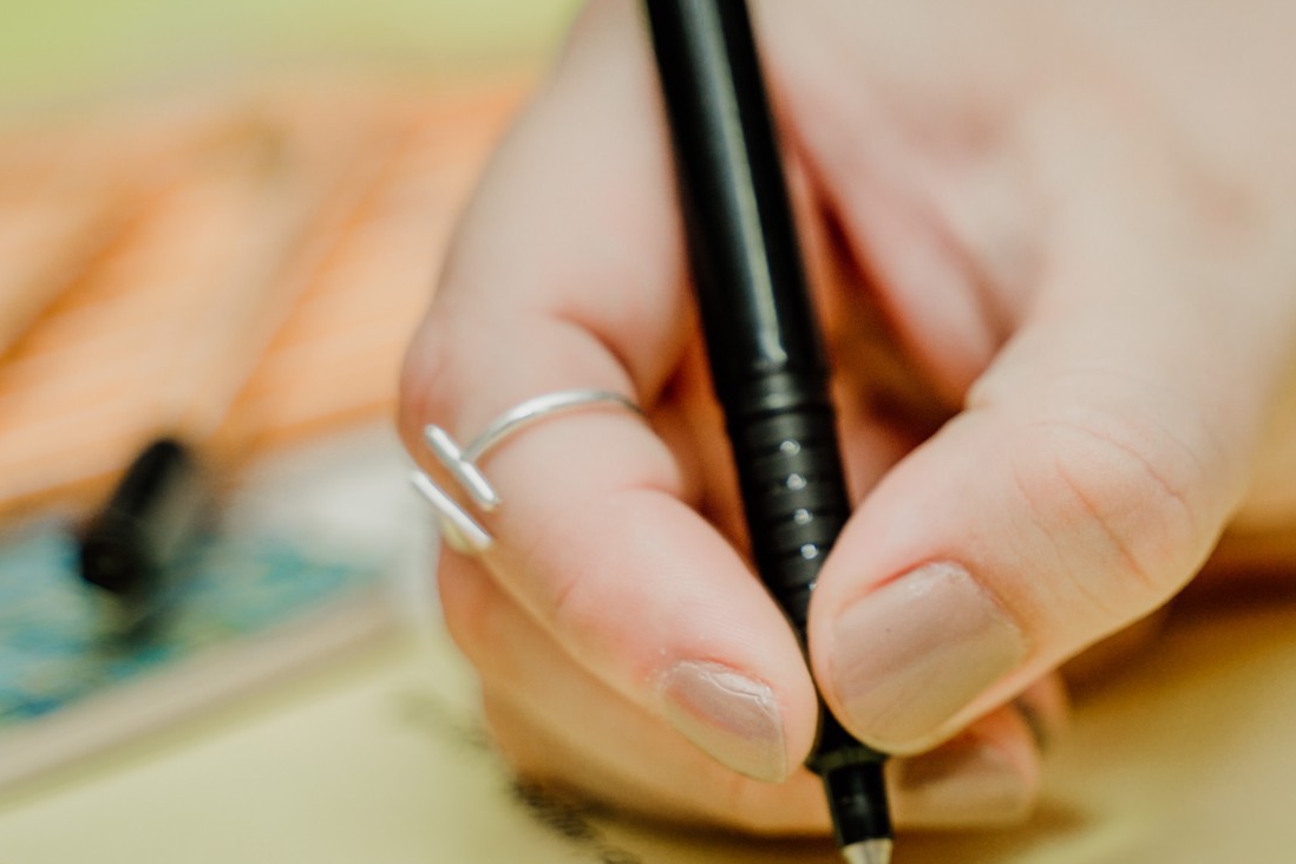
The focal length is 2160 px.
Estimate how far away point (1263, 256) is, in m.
0.18
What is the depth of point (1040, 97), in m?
0.20
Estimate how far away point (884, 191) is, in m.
0.20
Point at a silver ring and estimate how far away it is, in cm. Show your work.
Position in the image: (484, 445)
Edges: (431, 509), (620, 391)
Size in pixels = √((620 - 431)² + (509 - 391)²) = 223 px
Physical size ≈ 1.8 cm
Distance = focal length × physical size / size in pixels = 2160 × 1.8 / 223 = 17.4 cm
